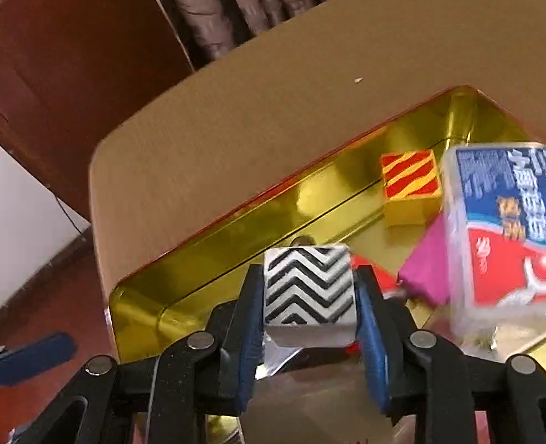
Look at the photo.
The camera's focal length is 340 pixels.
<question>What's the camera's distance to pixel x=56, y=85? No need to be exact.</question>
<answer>66 cm.</answer>
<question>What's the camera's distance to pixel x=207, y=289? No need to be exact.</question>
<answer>21 cm.</answer>
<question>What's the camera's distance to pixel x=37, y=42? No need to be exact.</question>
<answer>57 cm.</answer>
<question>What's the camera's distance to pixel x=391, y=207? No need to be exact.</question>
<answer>18 cm.</answer>
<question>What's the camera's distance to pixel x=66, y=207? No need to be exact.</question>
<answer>113 cm.</answer>
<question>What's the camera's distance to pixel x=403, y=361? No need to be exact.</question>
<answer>7 cm.</answer>
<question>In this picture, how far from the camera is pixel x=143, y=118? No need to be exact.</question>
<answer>37 cm.</answer>
